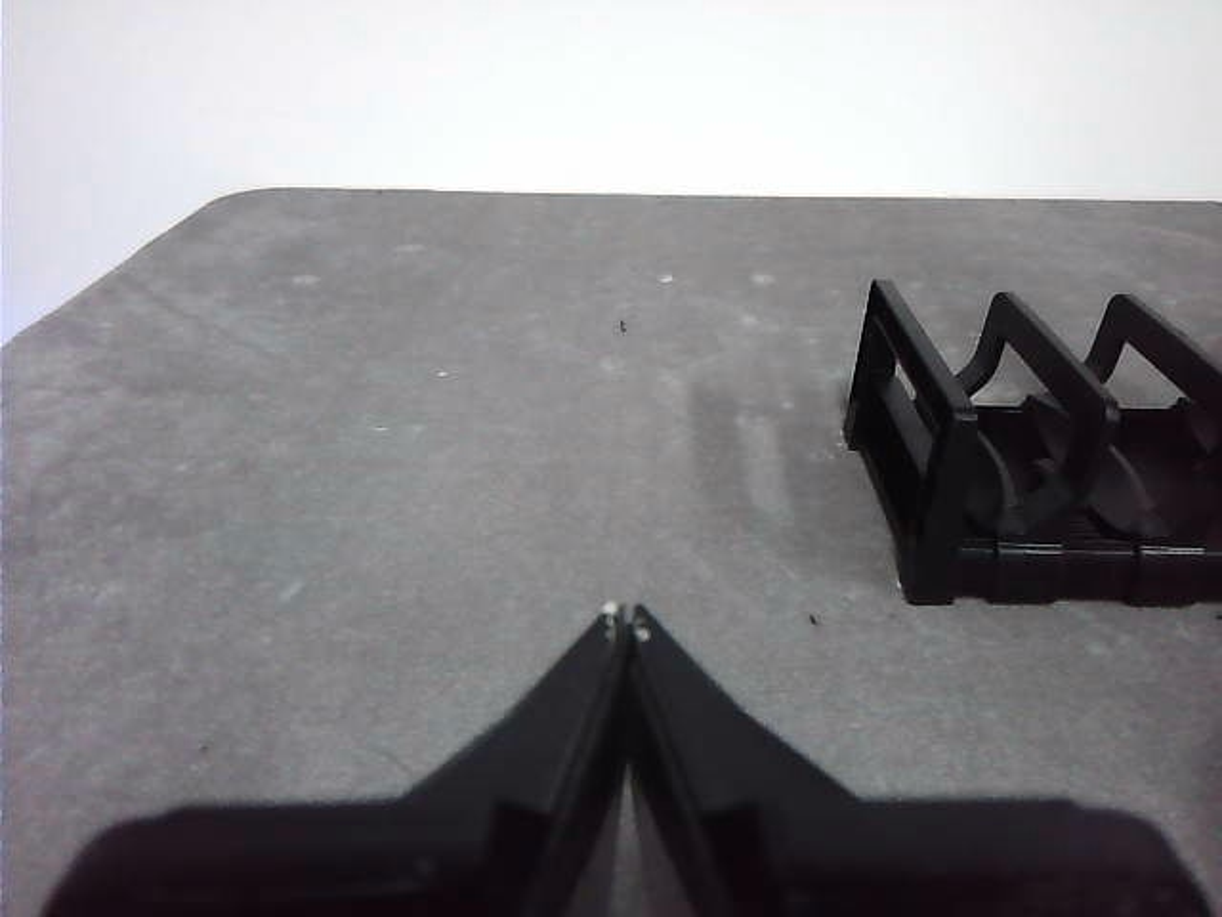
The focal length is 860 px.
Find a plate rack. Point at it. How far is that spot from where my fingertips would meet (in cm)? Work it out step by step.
Where the fingertips would meet: pixel (624, 634), depth ≈ 13.3 cm
Plate rack: pixel (1032, 459), depth ≈ 37.3 cm
Ahead = object depth - fingertip depth = 37.3 - 13.3 = 24.0 cm
Right of the fingertips ≈ 17.4 cm
Down from the fingertips ≈ -2.7 cm
Total distance = sqrt(ahead^2 + right^2 + down^2) = sqrt(24.0^2 + 17.4^2 + (-2.7)^2) = 29.8 cm
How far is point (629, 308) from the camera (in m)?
0.535
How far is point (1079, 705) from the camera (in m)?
0.273
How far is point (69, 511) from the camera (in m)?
0.348
